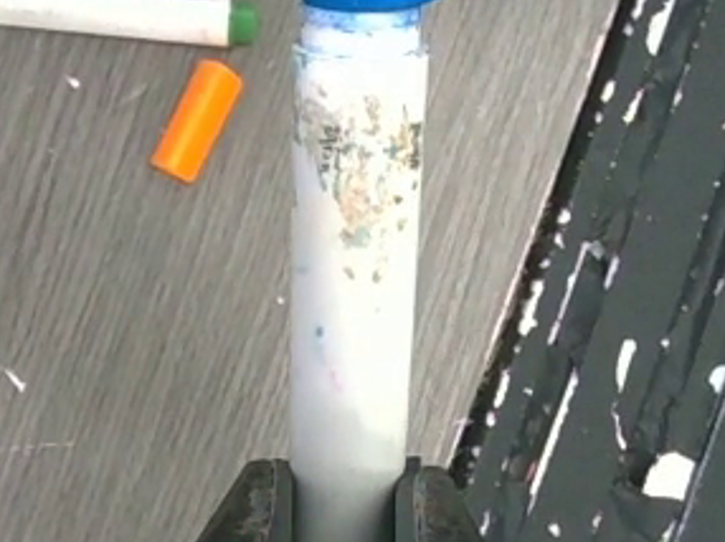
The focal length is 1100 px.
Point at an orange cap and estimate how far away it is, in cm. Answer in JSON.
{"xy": [211, 89], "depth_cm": 27.7}
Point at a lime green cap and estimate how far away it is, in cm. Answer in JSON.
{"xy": [242, 3], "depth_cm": 28.2}
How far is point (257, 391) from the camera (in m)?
0.289
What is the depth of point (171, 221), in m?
0.286
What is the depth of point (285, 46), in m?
0.289
